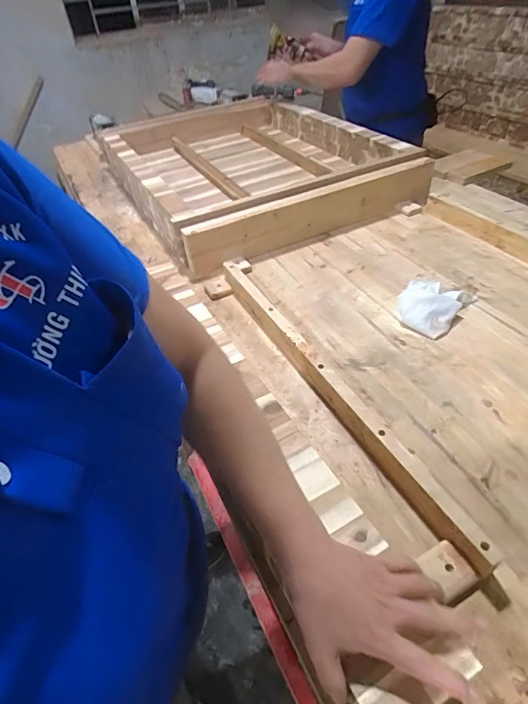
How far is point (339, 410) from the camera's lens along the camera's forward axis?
61.8 centimetres

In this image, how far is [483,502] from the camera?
534 mm

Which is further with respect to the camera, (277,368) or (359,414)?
(277,368)

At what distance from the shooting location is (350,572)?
1.175 feet

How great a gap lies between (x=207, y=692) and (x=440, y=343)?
40.39 inches

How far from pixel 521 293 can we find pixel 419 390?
35.8 cm

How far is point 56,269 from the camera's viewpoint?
220 millimetres

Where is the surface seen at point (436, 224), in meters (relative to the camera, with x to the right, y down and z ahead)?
(0.423, -0.314, 1.028)

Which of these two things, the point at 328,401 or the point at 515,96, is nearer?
the point at 328,401

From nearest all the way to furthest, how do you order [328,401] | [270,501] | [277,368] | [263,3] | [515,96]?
[270,501], [328,401], [277,368], [515,96], [263,3]

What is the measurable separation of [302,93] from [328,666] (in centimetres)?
189.2

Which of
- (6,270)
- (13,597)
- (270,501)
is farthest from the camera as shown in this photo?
(270,501)

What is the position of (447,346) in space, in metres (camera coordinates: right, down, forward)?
(0.321, -0.010, 0.730)

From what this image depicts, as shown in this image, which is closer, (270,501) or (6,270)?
(6,270)

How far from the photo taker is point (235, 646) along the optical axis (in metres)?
1.109

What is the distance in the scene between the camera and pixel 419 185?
1080mm

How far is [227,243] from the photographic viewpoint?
937mm

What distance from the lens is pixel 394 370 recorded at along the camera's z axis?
70.0 centimetres

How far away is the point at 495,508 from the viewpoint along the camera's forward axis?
0.527m

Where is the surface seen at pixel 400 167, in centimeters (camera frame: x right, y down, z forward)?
(34.8, -47.1, 106.8)

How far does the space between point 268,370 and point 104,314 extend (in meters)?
0.492

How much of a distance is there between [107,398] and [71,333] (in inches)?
1.60

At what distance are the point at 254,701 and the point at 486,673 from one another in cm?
86.3
